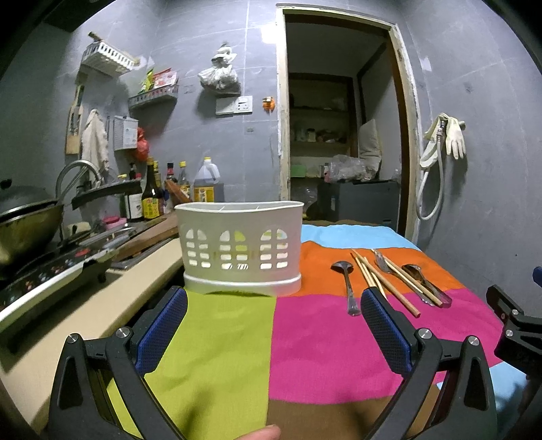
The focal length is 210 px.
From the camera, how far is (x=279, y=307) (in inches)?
10.20

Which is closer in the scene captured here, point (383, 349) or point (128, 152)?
point (383, 349)

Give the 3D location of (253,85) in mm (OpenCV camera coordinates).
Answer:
(-90, -671, 806)

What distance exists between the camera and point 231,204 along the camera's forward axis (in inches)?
13.03

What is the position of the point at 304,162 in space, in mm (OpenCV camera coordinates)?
(346, -713, 2154)

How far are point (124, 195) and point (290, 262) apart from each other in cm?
83.1

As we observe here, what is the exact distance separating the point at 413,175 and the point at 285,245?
3.324ft

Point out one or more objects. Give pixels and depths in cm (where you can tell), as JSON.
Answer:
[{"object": "metal spoon", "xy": [346, 284], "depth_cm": 30.2}, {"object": "white slotted utensil holder", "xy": [241, 247], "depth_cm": 27.1}, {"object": "oil jug", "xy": [208, 184], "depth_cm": 83.4}, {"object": "fork", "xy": [384, 264], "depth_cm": 36.0}, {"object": "wok", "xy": [27, 227]}]

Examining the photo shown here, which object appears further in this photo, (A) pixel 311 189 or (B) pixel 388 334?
(A) pixel 311 189

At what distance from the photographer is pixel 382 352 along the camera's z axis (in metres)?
0.075

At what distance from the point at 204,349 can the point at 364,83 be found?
7.720 feet

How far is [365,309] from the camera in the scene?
10.3cm

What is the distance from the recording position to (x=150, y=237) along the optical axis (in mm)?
479

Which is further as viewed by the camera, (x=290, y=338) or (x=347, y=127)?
(x=347, y=127)

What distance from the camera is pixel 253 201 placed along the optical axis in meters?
0.944

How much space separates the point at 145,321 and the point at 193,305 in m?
0.206

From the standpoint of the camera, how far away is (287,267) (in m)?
0.290

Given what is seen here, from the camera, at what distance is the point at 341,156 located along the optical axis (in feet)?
4.709
